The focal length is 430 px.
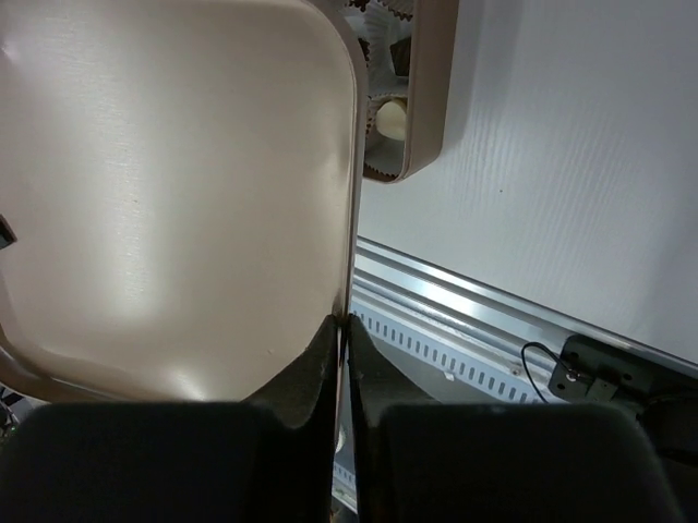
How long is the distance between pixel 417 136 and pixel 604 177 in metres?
0.134

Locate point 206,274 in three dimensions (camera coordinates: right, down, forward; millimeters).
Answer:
(-57, 4, 174)

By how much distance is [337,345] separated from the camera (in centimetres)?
11.5

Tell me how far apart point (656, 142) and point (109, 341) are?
13.31 inches

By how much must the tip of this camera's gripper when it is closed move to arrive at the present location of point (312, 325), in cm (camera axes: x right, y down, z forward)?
(-1.1, 0.3, 1.2)

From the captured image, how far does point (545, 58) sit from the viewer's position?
0.284m

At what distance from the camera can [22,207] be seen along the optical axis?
0.178 m

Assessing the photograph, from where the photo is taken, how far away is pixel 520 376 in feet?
1.361

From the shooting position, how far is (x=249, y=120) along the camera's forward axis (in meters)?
0.134

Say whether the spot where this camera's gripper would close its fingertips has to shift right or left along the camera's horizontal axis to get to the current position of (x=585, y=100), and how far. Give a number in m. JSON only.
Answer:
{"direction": "right", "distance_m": 0.160}

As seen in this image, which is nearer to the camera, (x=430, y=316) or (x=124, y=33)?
(x=124, y=33)

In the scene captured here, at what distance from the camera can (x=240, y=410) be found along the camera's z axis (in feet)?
0.111

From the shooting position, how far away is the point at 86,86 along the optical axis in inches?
5.96

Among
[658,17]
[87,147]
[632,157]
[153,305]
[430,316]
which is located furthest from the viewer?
[430,316]

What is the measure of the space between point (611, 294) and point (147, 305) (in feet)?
1.071

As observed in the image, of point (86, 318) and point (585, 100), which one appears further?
point (585, 100)

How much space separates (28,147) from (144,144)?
5.0cm

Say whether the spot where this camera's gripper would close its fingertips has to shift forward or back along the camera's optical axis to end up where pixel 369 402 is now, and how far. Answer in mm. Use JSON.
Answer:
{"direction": "back", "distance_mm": 75}

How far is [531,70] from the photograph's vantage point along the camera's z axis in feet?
0.957

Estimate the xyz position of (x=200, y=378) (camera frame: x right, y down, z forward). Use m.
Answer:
(-0.070, 0.055, 0.201)

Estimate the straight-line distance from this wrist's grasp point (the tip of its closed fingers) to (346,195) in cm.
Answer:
4.7

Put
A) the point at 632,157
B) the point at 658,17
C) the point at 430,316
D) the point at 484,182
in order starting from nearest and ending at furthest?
1. the point at 658,17
2. the point at 632,157
3. the point at 484,182
4. the point at 430,316

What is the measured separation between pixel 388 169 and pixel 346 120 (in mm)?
253

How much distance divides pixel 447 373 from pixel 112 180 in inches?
15.65

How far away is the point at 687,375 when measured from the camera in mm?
317

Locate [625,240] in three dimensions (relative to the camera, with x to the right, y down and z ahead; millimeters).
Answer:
(201, -17, 305)
